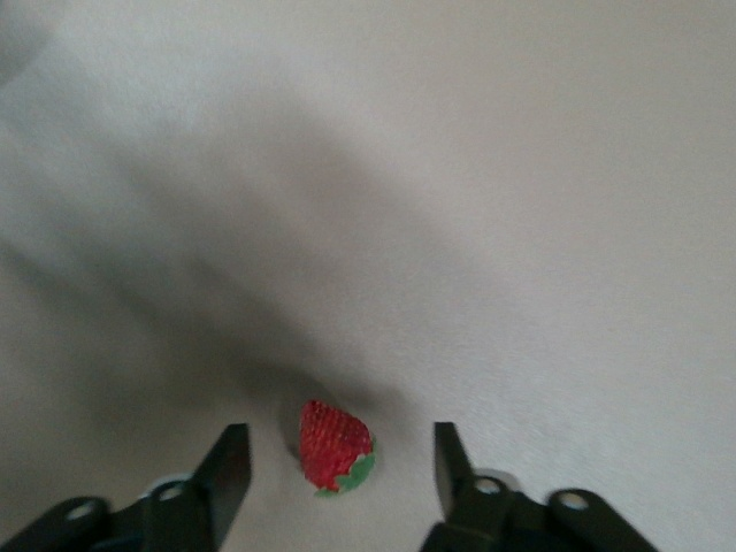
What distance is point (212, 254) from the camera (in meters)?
0.210

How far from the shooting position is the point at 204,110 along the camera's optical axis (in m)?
0.223

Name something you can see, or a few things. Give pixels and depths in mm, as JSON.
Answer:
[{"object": "small red strawberry", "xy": [335, 449], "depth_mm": 177}]

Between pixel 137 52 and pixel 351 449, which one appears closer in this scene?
pixel 351 449

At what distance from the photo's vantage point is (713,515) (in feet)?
0.635

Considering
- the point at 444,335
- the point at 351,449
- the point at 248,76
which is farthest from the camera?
the point at 248,76

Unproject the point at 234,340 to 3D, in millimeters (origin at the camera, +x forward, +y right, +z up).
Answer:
(203, -63, -29)

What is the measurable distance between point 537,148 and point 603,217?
0.047m

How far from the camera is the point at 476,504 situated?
104 mm

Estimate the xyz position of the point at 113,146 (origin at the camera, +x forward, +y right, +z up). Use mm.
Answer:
(219, -128, 65)

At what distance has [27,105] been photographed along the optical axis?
222 millimetres

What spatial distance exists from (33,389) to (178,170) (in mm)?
119

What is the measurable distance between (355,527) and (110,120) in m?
0.226

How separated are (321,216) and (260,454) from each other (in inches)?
4.40

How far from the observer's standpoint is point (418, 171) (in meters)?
0.219

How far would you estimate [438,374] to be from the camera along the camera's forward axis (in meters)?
0.202

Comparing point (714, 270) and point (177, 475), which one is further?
point (714, 270)

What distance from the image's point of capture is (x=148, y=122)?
0.726 feet
